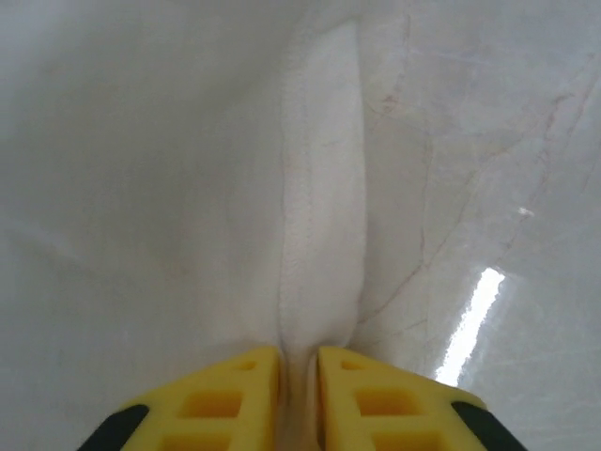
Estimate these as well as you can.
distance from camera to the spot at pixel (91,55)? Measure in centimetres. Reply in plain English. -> Close to 10.2 centimetres.
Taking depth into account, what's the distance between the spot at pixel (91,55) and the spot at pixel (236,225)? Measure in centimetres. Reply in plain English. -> Approximately 6.3 centimetres.
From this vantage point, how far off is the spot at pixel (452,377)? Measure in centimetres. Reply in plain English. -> 9.1 centimetres, roughly.
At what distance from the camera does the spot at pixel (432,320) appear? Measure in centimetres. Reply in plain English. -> That's 9.2 centimetres.
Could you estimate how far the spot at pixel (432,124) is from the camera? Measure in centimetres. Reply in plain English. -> Roughly 9.6 centimetres from the viewpoint.
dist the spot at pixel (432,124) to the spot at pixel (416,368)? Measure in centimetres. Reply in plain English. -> About 6.3 centimetres, straight-line.
